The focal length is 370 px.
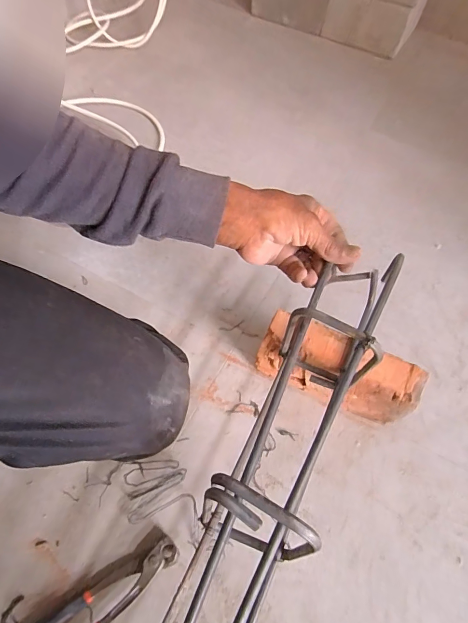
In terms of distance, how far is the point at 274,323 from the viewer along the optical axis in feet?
1.488

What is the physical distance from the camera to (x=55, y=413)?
0.279 m

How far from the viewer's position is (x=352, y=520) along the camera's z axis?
0.426 meters

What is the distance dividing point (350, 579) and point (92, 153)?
0.501 metres

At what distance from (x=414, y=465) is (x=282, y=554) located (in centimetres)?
23.6

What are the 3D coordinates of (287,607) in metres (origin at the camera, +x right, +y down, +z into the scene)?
(0.057, 0.326, 0.377)

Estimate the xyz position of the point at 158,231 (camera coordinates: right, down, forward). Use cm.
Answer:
(-7.1, -7.1, 34.5)

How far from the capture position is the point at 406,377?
0.423 metres

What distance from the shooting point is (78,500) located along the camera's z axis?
41.1 centimetres

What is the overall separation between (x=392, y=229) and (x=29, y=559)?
2.388ft

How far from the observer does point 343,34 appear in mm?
988

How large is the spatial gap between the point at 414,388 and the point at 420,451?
0.119 meters

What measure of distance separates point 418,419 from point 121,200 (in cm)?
45.9

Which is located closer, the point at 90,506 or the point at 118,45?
the point at 90,506

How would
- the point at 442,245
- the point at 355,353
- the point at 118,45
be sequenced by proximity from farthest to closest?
the point at 118,45 → the point at 442,245 → the point at 355,353

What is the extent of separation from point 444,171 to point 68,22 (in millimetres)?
945

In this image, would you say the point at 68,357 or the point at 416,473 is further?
the point at 416,473

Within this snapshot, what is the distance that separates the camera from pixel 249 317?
22.43 inches

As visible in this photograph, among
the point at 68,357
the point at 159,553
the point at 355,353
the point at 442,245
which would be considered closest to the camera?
the point at 68,357

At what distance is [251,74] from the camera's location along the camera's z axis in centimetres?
91.8

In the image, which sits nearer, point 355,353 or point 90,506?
point 355,353

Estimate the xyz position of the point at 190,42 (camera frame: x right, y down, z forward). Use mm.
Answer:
(-113, -653, 968)

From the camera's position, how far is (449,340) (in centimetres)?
57.0
